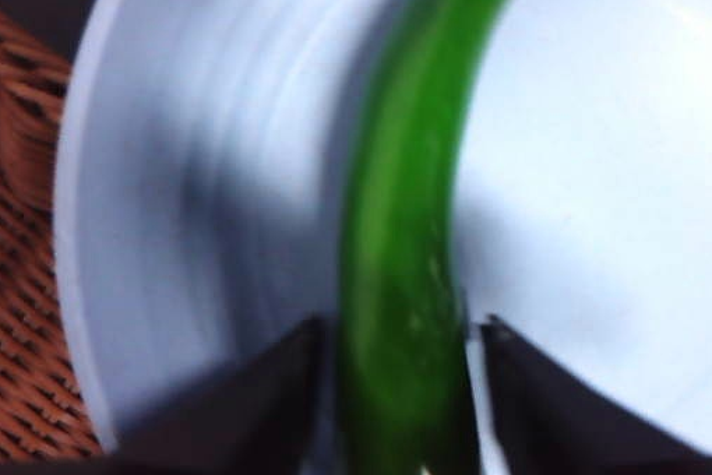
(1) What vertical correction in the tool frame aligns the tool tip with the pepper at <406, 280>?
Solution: up: 16 millimetres
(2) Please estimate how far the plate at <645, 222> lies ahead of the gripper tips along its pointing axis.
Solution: 63 millimetres
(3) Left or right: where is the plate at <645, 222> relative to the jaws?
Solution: right
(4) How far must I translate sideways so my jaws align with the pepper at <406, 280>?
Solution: right: 1 millimetre
